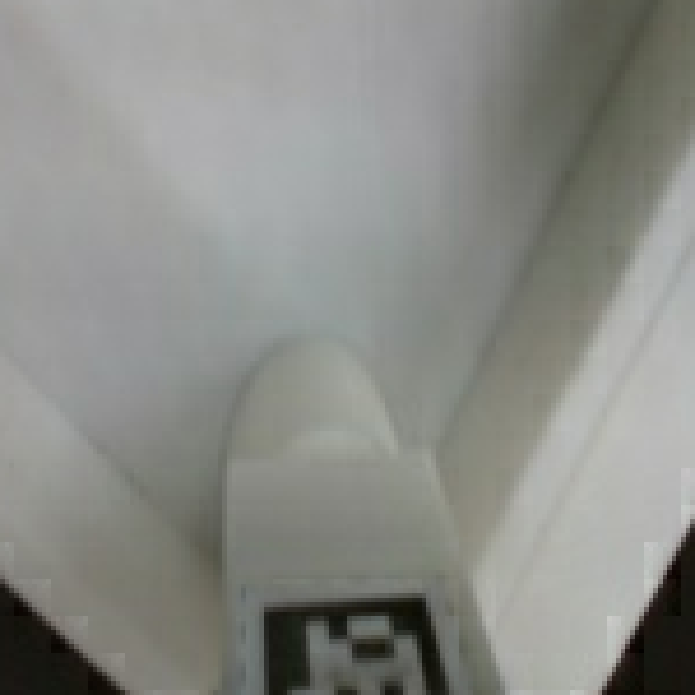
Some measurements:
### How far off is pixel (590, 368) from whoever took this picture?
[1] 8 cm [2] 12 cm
2

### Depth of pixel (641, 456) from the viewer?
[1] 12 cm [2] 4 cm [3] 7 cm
1

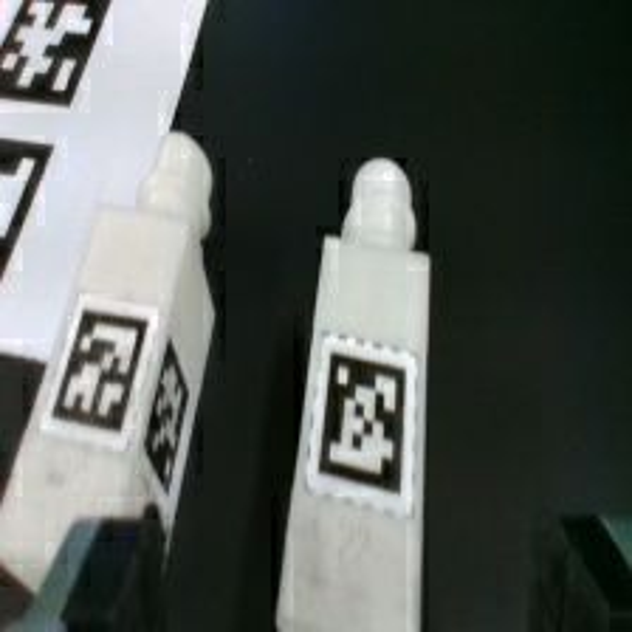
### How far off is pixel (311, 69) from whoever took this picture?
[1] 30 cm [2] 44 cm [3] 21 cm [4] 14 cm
3

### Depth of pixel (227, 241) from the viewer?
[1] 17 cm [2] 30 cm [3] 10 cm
1

